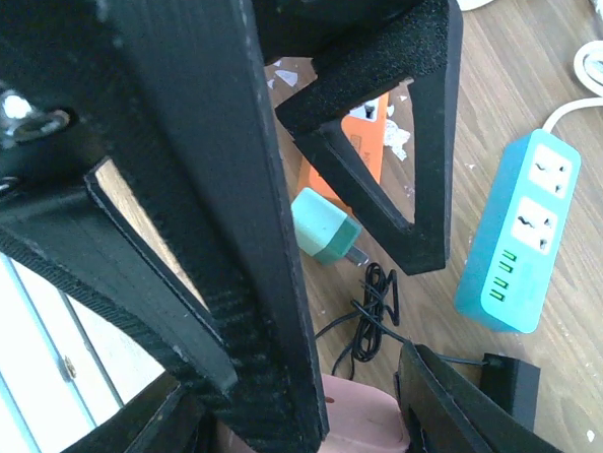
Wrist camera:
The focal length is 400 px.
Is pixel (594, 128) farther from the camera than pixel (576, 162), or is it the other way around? pixel (594, 128)
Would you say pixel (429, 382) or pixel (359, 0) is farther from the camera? pixel (359, 0)
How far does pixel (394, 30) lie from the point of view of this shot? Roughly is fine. 11cm
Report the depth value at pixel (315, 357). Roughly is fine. 6cm
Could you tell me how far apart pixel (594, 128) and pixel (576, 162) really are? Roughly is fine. 9cm
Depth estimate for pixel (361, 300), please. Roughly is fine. 28cm
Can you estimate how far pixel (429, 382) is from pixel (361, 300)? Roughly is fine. 21cm
